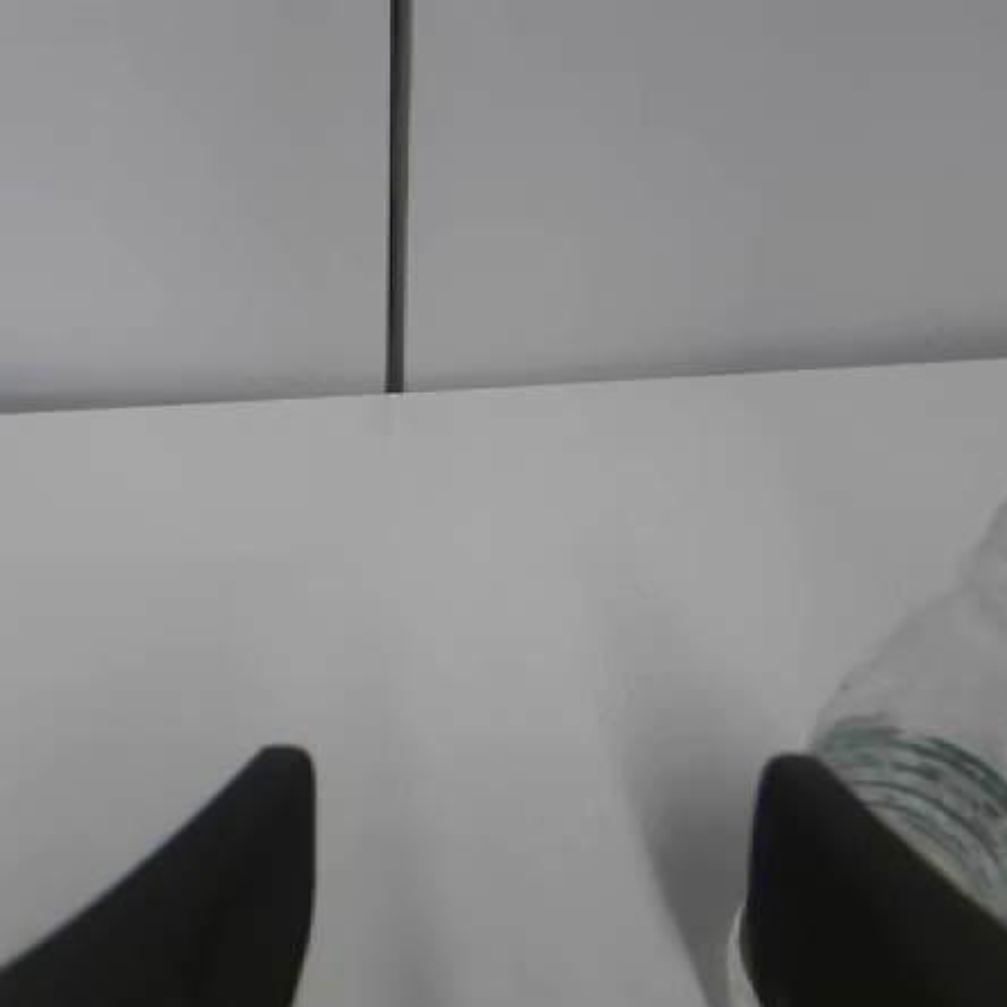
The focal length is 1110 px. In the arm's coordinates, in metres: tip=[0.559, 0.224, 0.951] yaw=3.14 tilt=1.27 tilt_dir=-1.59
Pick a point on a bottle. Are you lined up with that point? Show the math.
Bottle: at (992, 706)
Going straight down, the gripper lands: below the image
Gap right in the image ≈ 0.086 m
Gap up in the image ≈ 0.067 m
Image right, in the arm's axes = (cos(yaw), sin(yaw)) = (cos(3.14), sin(3.14)) = (-1.000, 0.002)
Image up, in the arm's axes = (-sin(yaw), cos(yaw)) = (-0.002, -1.000)
Move = gap right × image right + gap up × image up = 0.086 × (-1.000, 0.002) + 0.067 × (-0.002, -1.000) = (-0.086, -0.067) m
Goal = tip + move = (0.559, 0.224) + (-0.086, -0.067) = (0.473, 0.157) m
Distance to move = √((-0.086)² + (-0.067)²) = 0.109 m
Lined up (within 0.02 m)? 0.109 ≥ 0.02, so no
